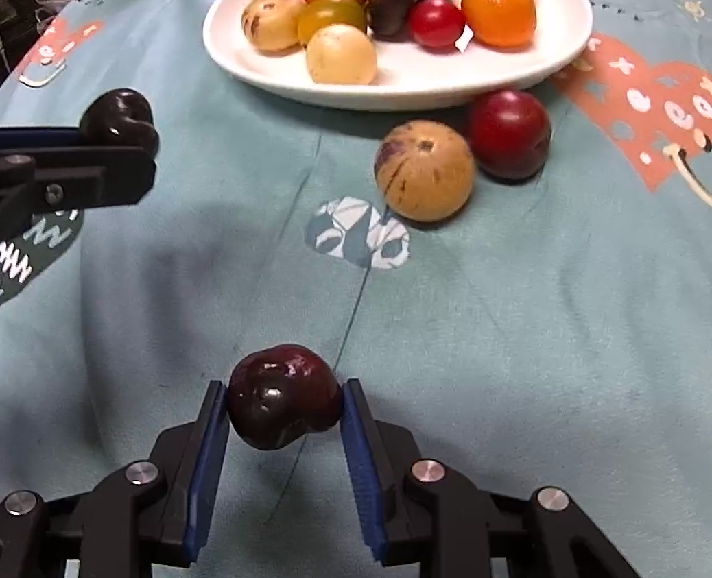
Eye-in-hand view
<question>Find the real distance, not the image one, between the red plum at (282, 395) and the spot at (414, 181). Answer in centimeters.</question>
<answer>9.2 centimeters</answer>
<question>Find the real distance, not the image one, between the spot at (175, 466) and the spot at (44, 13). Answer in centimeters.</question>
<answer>152.2 centimeters</answer>
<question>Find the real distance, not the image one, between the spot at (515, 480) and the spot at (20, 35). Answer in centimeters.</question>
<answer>187.3 centimeters</answer>
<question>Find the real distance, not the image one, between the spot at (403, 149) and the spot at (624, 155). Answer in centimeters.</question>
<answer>12.5 centimeters</answer>
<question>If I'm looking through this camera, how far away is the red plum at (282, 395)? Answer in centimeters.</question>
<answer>10.9 centimeters</answer>
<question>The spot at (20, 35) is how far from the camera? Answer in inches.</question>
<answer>39.3 inches</answer>
